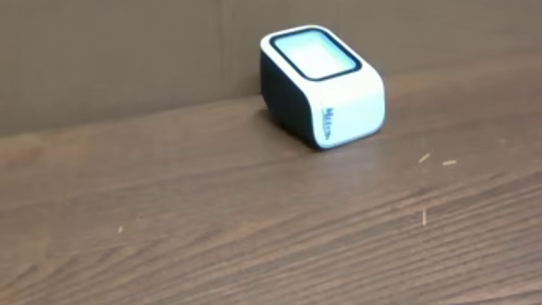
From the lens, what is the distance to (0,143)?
55.2 cm

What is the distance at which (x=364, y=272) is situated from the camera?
14.45 inches

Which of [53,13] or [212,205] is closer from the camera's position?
[212,205]

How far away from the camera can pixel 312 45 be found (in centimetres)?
55.4

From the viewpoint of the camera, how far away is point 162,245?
1.288 feet

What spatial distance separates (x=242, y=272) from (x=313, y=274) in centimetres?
5.0

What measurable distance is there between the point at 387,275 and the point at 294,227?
0.268ft

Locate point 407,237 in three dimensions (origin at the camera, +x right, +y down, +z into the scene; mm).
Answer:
(100, 64, 402)

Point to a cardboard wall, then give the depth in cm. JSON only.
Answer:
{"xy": [3, 10], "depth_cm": 52.7}

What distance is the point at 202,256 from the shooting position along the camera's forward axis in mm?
381

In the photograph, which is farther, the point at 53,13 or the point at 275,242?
the point at 53,13

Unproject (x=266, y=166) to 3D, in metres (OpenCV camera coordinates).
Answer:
(-0.006, 0.013, 0.499)

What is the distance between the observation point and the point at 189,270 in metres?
0.37

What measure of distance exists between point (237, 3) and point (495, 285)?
1.328 ft

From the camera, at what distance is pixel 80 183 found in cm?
47.6

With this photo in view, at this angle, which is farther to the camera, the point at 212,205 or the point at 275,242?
the point at 212,205

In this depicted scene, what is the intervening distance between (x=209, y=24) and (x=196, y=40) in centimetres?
2.4

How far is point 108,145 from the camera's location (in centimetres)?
54.3
